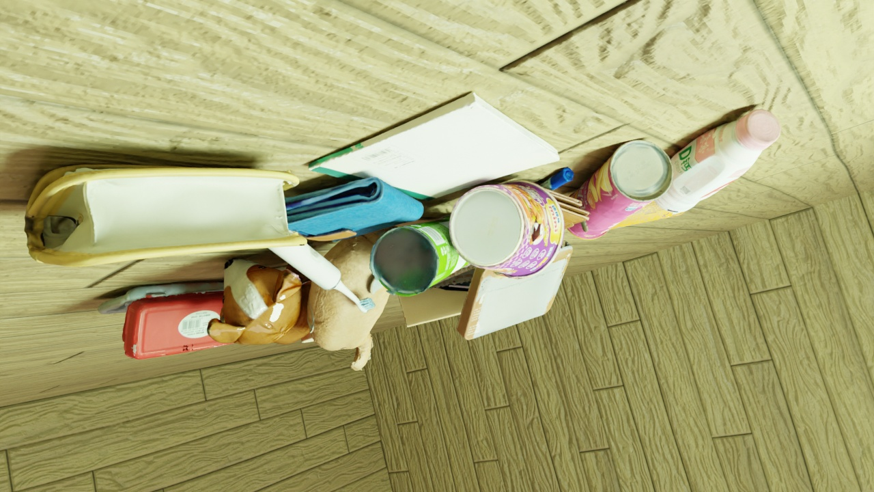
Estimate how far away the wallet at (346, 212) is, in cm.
59.0
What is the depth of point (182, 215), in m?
0.424
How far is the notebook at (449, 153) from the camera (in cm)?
55.4
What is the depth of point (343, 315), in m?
0.737
